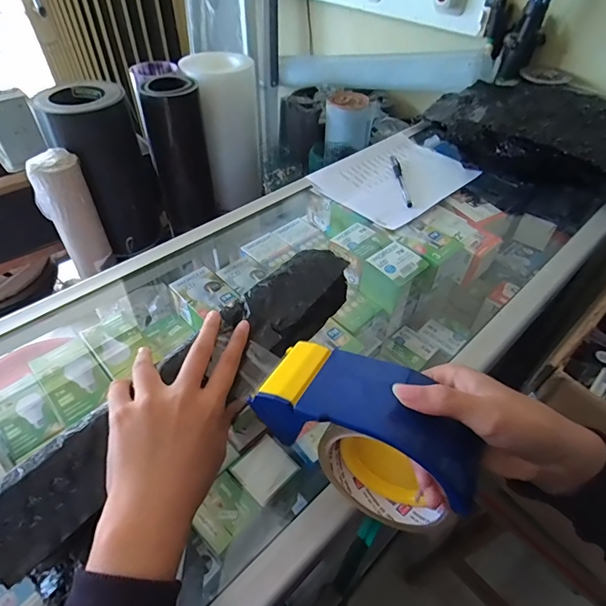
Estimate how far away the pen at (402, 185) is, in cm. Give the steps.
Opposite edges: (392, 155), (409, 208)
Actual span across the view ≈ 8.9 cm
Span in the image = sqrt((409 - 392)^2 + (208 - 155)^2) = 56 px
Focal length ≈ 410 px
Distance from the camera = focal length * actual span / span in the image = 410 * 8.9 / 56 = 65.2 cm
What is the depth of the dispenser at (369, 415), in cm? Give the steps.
Opposite edges: (260, 384), (479, 472)
Actual span across the view ≈ 15.5 cm
Span in the image = sqrt((479 - 260)^2 + (472 - 384)^2) = 236 px
Distance from the camera = focal length * actual span / span in the image = 410 * 15.5 / 236 = 26.9 cm
